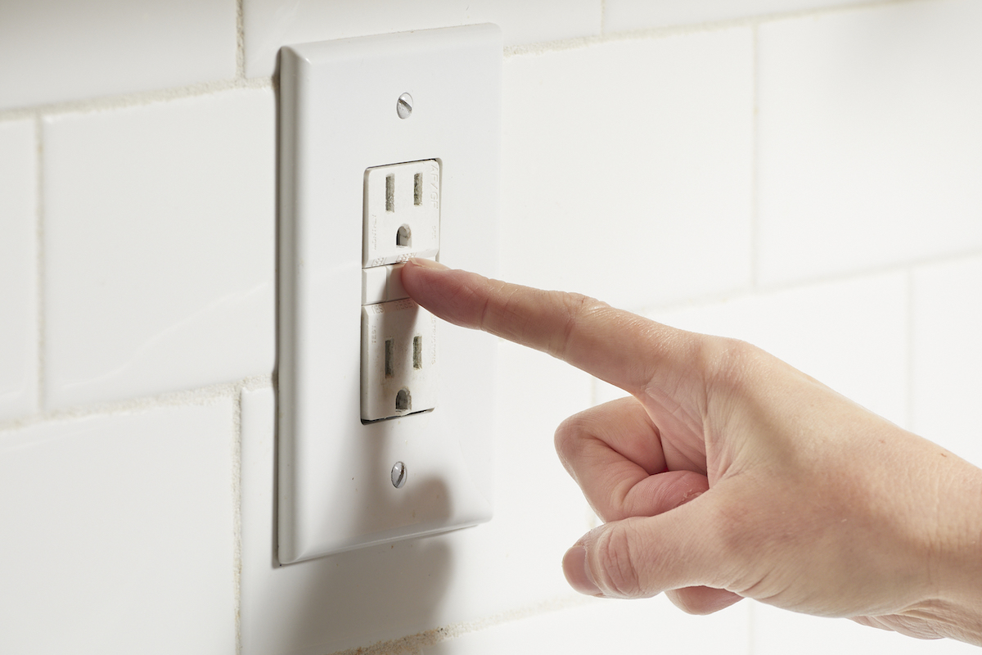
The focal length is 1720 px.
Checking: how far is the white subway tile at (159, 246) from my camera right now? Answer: The camera is 42.7 cm from the white subway tile at (159, 246).
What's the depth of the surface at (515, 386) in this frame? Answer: Close to 49.7 cm.
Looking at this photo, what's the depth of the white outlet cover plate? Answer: 44.7 cm from the camera.
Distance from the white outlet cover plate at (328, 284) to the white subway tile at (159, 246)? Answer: ~4.6 cm
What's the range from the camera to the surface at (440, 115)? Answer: Maybe 45.5 cm.
